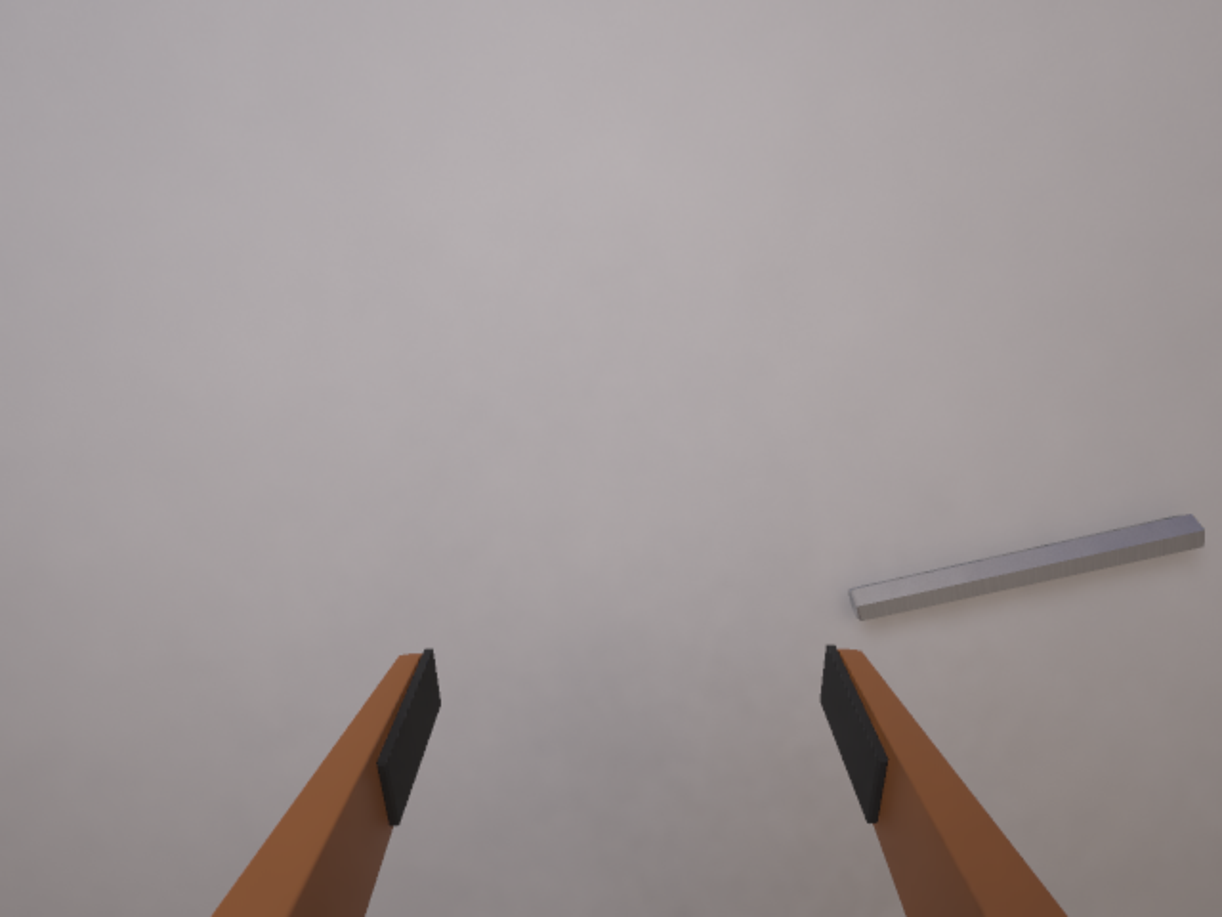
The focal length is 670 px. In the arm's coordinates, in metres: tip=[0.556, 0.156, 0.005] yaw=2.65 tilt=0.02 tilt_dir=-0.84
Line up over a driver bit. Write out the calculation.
Driver bit: pixel (1028, 566)
Going straight down, the gripper lands at: (632, 452)
Offset right in the picture ≈ 0.088 m
Offset up in the picture ≈ -0.026 m
Picture right, in the arm's axes = (cos(yaw), sin(yaw)) = (cos(2.65), sin(2.65)) = (-0.882, 0.472)
Picture up, in the arm's axes = (-sin(yaw), cos(yaw)) = (-0.472, -0.882)
Move = offset right × picture right + offset up × picture up = 0.088 × (-0.882, 0.472) + (-0.026) × (-0.472, -0.882) = (-0.065, 0.064) m
New position = tip + move = (0.556, 0.156) + (-0.065, 0.064) = (0.491, 0.220) m
Distance to move = √((-0.065)² + 0.064²) = 0.091 m
Lined up to begin with (within 0.02 m)? 0.091 ≥ 0.02, so no
